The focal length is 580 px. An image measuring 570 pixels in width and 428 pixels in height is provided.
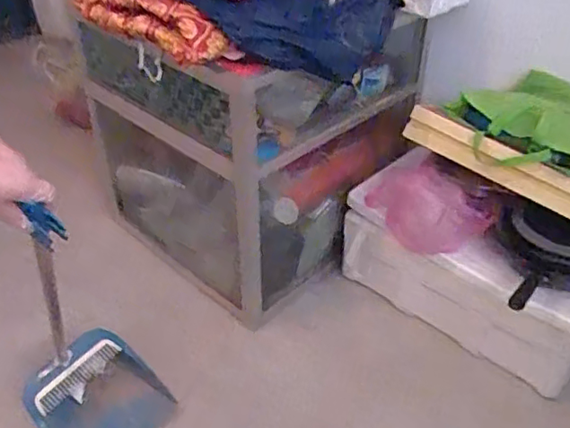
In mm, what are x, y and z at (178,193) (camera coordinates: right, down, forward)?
(-309, -60, 1687)

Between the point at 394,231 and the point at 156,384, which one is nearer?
the point at 156,384

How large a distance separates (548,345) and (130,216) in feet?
4.070

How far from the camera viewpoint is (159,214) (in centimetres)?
175.8

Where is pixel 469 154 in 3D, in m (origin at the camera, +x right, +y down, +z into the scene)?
(0.428, -0.138, 1.356)

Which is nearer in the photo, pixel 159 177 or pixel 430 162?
pixel 430 162

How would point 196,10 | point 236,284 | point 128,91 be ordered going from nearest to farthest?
point 196,10 → point 128,91 → point 236,284

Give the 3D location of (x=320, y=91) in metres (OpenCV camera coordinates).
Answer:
(0.082, -0.278, 1.329)

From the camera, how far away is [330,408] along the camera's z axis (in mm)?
1487

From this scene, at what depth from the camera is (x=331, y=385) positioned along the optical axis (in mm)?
1538

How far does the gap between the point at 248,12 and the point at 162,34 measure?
192 millimetres

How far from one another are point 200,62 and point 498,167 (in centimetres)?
70.2

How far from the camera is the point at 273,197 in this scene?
1.501 m

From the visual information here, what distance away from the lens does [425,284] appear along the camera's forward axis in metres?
1.546

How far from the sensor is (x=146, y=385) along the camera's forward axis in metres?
1.375

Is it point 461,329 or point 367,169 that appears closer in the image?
point 461,329

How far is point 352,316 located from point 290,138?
55.8 cm

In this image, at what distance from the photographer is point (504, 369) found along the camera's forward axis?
1478 millimetres

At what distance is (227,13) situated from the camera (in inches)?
43.79

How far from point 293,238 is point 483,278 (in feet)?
1.885

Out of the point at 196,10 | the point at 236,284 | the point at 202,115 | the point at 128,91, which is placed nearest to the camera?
the point at 196,10

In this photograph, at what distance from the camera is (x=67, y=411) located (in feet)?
4.329

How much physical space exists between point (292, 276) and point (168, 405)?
55.8cm
